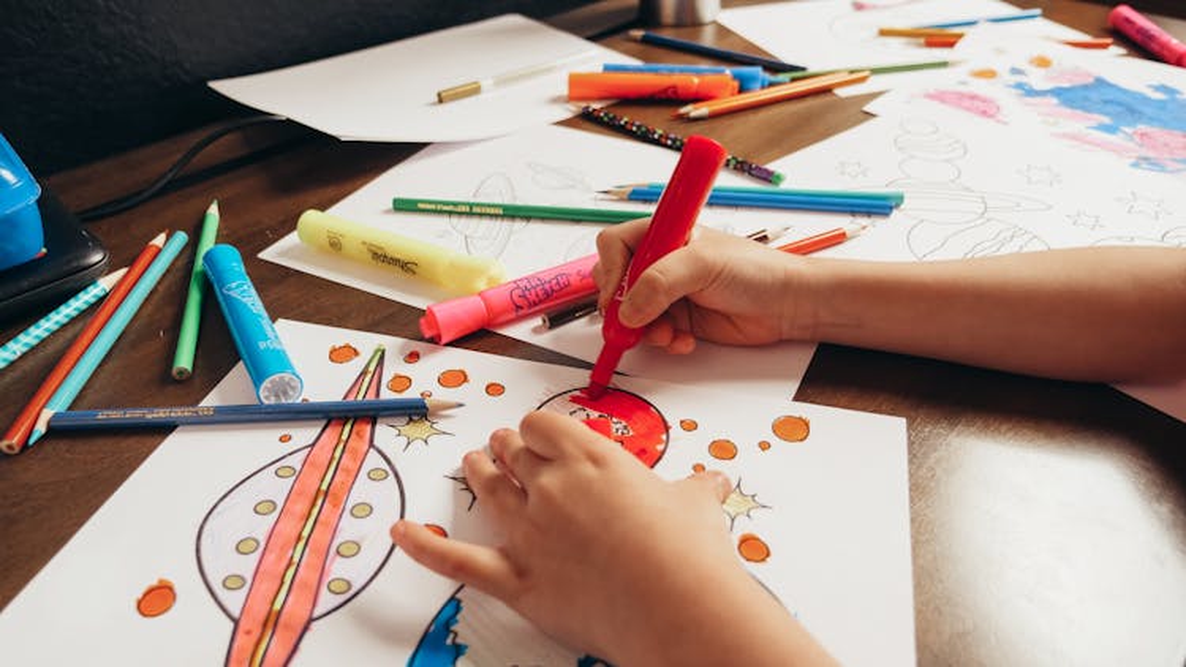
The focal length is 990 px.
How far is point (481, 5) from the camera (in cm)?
75.9
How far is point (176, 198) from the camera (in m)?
0.55
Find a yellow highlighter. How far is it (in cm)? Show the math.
Position in the image: (399, 253)
Edges: (298, 225), (503, 282)
Size in pixels = √((503 - 298)² + (282 - 225)²) = 213 px
True size ≈ 10.4 cm
Distance = focal length × true size / size in pixels = 990 × 10.4 / 213 = 48.3 cm
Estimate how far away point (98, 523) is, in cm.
36.7
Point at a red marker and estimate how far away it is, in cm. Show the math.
Position in the image: (658, 244)
Edges: (589, 395), (709, 139)
Size in pixels = √((709 - 589)² + (395 - 139)²) = 283 px
True size ≈ 12.0 cm
Distance = focal length × true size / size in pixels = 990 × 12.0 / 283 = 42.0 cm
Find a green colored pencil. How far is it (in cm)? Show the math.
Position in the image: (514, 211)
Edges: (391, 204), (644, 217)
Size in pixels = √((644 - 391)² + (217 - 204)²) = 253 px
True size ≈ 13.4 cm
Distance = focal length × true size / size in pixels = 990 × 13.4 / 253 = 52.4 cm
